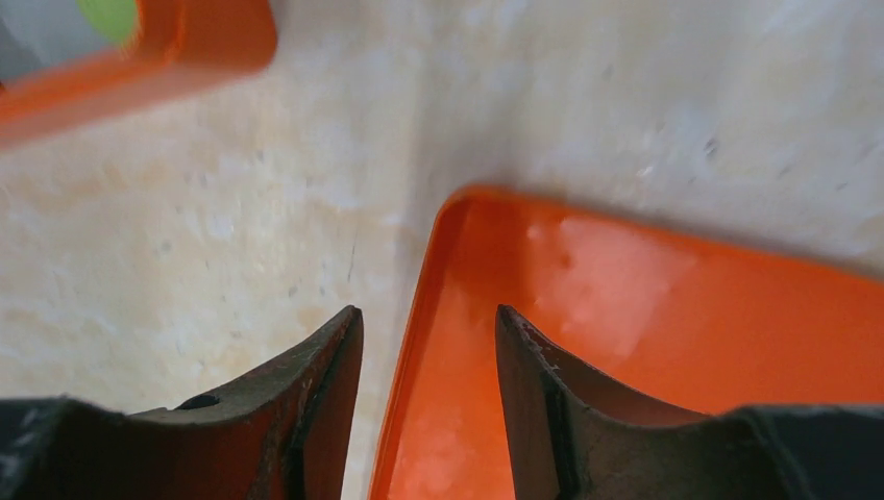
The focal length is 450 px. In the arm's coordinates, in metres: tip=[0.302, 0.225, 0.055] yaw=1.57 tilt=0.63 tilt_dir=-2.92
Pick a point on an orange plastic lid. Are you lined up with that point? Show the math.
Orange plastic lid: pixel (722, 325)
Spot straight below the gripper: (446, 281)
Error right in the image ≈ 0.108 m
Error up in the image ≈ -0.012 m
Image right, in the arm's axes = (cos(yaw), sin(yaw)) = (cos(1.57), sin(1.57)) = (0.001, 1.000)
Image up, in the arm's axes = (-sin(yaw), cos(yaw)) = (-1.000, 0.001)
Move = error right * image right + error up * image up = 0.108 * (0.001, 1.000) + (-0.012) * (-1.000, 0.001) = (0.012, 0.108) m
New position = tip + move = (0.302, 0.225) + (0.012, 0.108) = (0.314, 0.333) m
Distance to move = sqrt(0.012^2 + 0.108^2) = 0.109 m
Lined up (within 0.02 m)? 0.109 >= 0.02, so no
